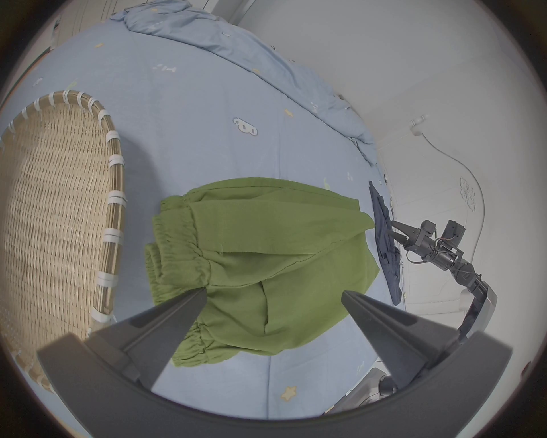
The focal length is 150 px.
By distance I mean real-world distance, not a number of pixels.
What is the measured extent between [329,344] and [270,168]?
37.8cm

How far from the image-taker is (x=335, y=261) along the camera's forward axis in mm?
251

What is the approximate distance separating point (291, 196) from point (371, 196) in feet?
1.809

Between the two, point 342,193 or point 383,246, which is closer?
point 342,193

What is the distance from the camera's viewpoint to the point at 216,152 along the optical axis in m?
0.200

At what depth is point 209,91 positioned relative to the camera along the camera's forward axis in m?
0.219

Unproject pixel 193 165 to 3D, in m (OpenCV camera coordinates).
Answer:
(-0.107, -0.072, 0.175)

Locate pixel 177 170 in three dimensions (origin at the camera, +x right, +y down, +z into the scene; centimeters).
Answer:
(-12.2, -6.1, 16.1)

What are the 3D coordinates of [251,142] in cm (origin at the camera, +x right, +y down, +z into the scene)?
(-4.0, -14.1, 24.8)

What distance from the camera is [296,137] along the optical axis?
1.125 ft

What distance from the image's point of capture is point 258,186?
218 mm

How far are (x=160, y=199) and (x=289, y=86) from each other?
527mm

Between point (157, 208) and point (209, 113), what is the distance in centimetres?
18.8

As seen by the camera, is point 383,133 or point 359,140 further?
point 383,133

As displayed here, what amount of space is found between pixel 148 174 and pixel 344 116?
2.484 feet

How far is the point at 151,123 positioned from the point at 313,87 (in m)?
0.568

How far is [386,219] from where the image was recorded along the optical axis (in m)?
0.638

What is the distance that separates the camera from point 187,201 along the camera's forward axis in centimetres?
14.5

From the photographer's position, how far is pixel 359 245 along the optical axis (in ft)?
1.072

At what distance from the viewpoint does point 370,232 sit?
0.480 meters

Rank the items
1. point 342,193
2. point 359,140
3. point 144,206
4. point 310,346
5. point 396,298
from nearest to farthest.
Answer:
point 144,206, point 310,346, point 342,193, point 396,298, point 359,140

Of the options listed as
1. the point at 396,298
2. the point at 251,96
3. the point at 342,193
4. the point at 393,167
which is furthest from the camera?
the point at 393,167

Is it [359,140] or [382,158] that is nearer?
[359,140]
